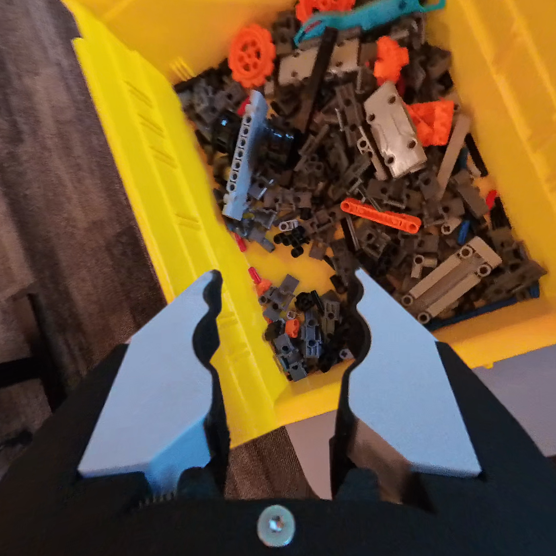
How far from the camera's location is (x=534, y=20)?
147mm

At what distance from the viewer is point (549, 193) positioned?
0.559ft

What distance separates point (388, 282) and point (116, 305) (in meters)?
1.175

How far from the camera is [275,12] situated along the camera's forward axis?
0.842 feet

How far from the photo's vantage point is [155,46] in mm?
250

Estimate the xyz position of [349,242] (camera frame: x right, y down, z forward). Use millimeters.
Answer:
(54, -25, 242)

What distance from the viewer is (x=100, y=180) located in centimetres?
122.0

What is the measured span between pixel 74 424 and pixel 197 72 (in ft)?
0.950

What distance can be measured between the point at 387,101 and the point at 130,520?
9.56 inches

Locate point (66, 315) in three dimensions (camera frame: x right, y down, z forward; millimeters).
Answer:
(-813, 155, 1265)

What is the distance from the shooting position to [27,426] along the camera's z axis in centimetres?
130.2

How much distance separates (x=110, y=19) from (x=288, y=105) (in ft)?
0.408

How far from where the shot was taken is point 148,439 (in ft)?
0.215

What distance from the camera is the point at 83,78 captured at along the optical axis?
124.6 centimetres

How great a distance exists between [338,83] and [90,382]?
242mm

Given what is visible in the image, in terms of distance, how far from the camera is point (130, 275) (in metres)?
1.182

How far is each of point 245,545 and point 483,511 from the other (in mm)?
40

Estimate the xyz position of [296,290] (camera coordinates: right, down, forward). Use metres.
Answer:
(0.016, 0.012, 0.259)
